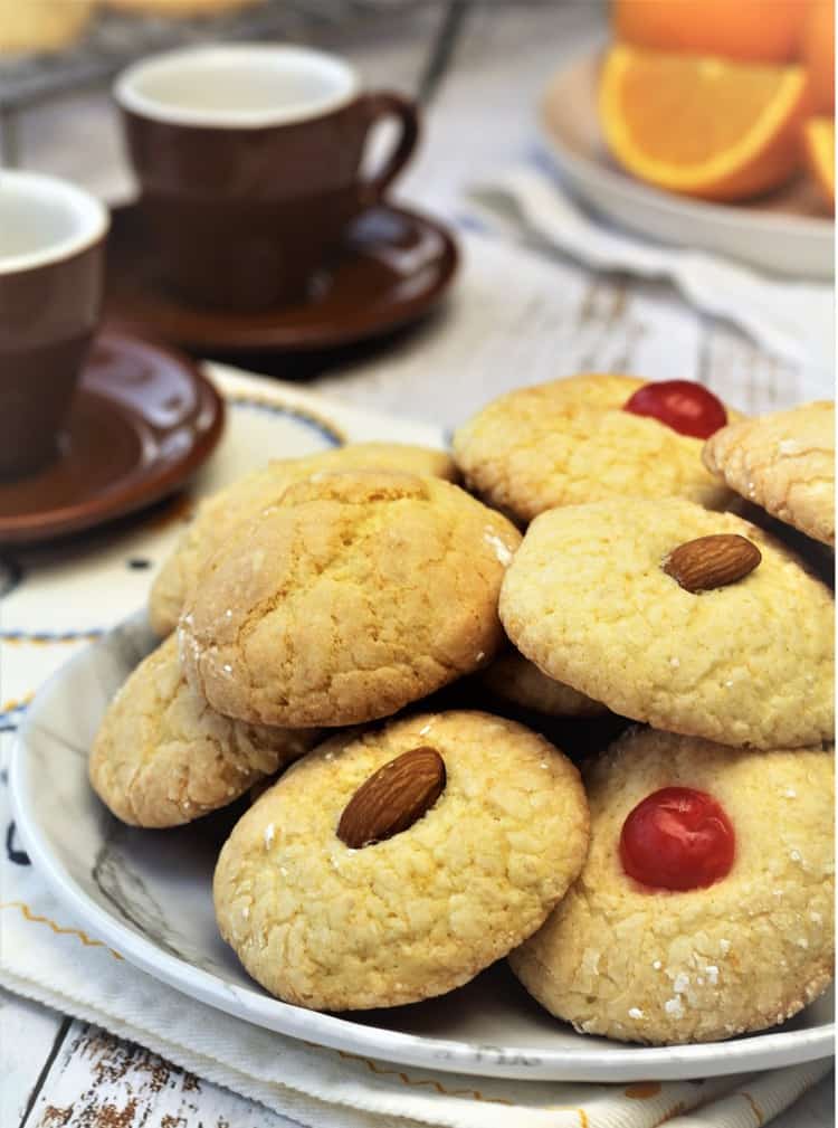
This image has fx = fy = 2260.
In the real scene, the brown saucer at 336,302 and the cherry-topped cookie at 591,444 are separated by twenty-five centimetres, point to point.
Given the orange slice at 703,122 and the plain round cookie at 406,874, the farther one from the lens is the orange slice.
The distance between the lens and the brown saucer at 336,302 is sixty-seven centimetres.
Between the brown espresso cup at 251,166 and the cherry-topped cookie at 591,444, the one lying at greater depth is the brown espresso cup.
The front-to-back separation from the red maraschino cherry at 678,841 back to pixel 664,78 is thirty-six centimetres.
